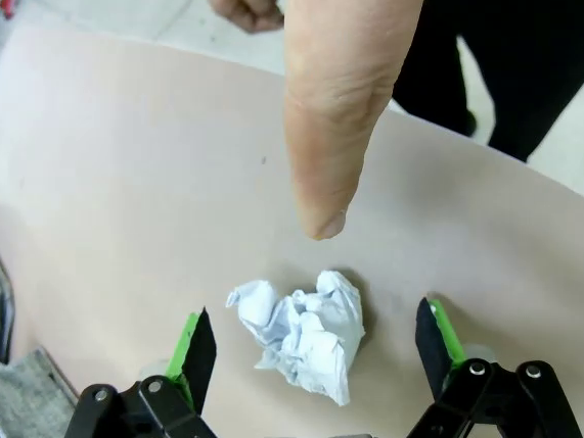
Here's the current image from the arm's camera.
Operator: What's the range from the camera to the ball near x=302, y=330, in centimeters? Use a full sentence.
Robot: Relative to the camera, the ball near x=302, y=330 sits at a depth of 13.3 centimeters.
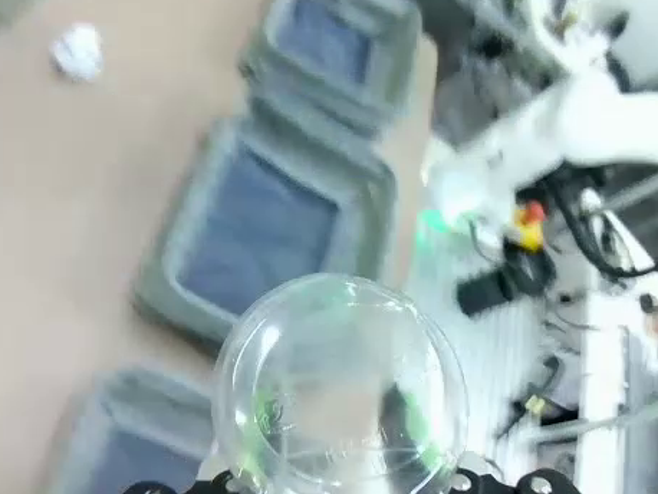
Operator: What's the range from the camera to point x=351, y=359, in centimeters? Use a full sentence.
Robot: Relative to the camera, point x=351, y=359 sits at a depth of 10.7 centimeters.
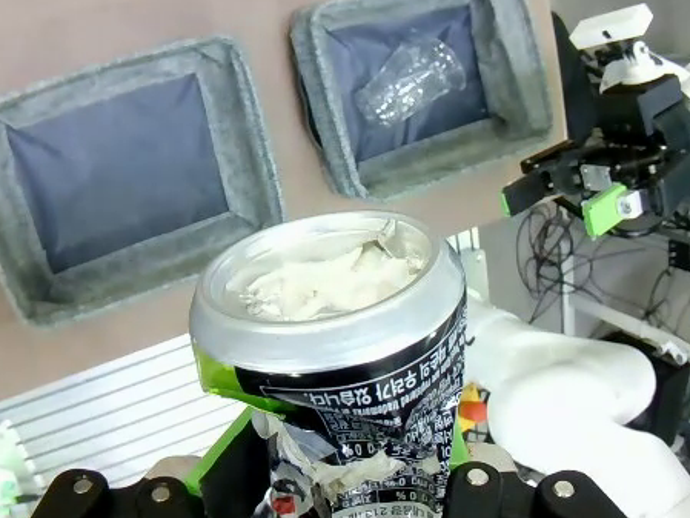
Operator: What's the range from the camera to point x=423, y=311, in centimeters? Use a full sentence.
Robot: Relative to the camera, point x=423, y=311 sits at a depth of 9.8 centimeters.
